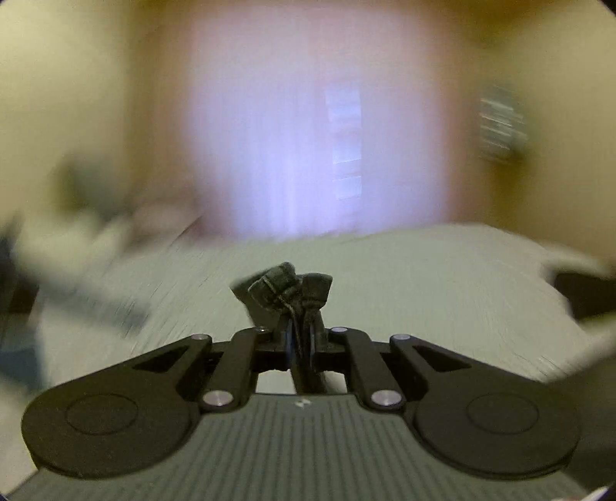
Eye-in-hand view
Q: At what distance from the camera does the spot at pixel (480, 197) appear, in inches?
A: 75.0
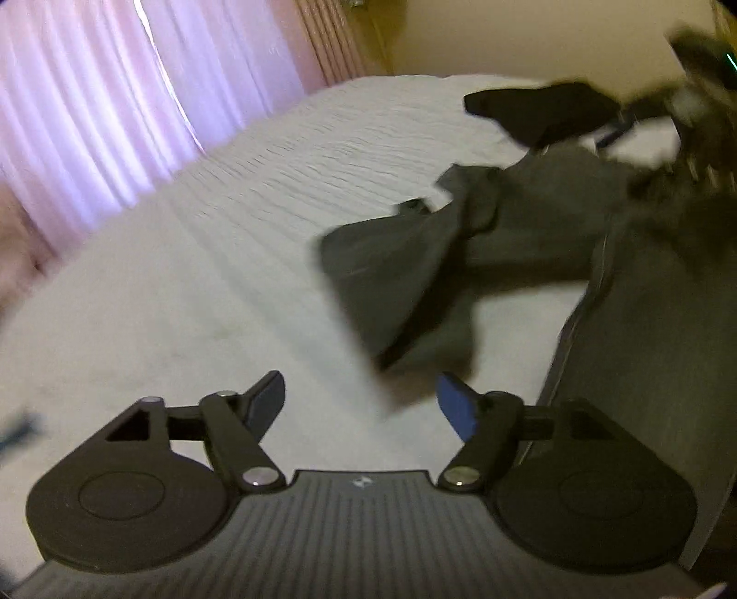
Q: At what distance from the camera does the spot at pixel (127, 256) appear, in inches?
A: 24.3
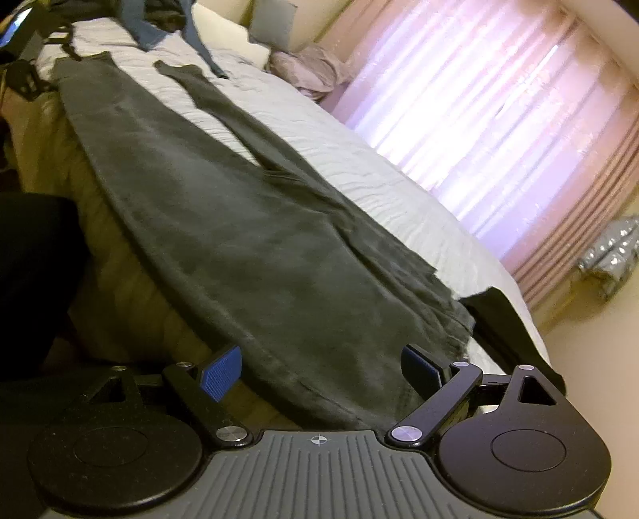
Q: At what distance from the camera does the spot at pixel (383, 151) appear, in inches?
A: 75.4
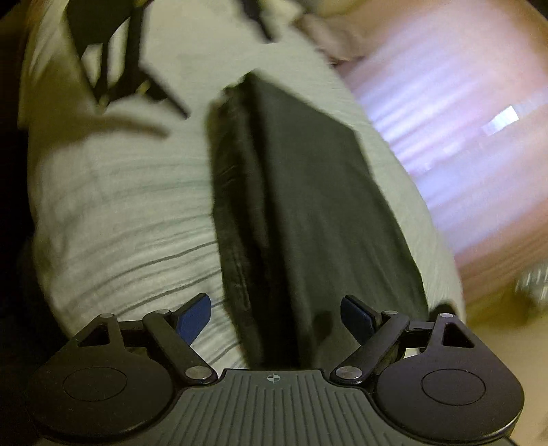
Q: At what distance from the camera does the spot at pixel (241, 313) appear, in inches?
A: 6.1
